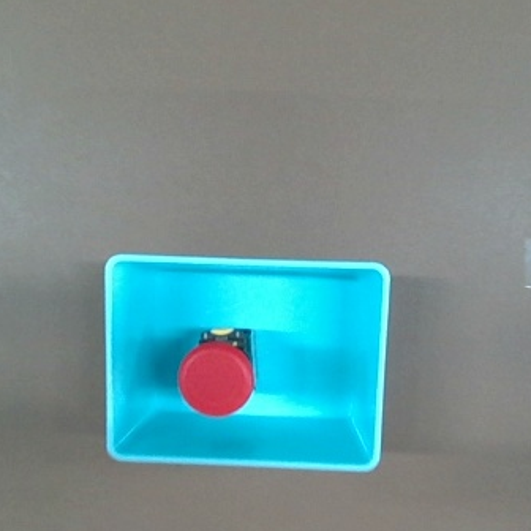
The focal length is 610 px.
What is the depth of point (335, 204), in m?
0.370
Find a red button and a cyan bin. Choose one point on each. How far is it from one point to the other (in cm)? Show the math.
Red button: pixel (214, 380), depth: about 30.8 cm
Cyan bin: pixel (247, 263), depth: about 30.8 cm
Offset in the image plane: about 6.1 cm
Depth offset = 30.8 - 30.8 = 0.0 cm
Distance = sqrt(offset in the image plane^2 + depth offset^2) = sqrt(6.1^2 + 0.0^2) = 6.1 cm
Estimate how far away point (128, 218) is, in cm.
37.6
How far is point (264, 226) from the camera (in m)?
0.373
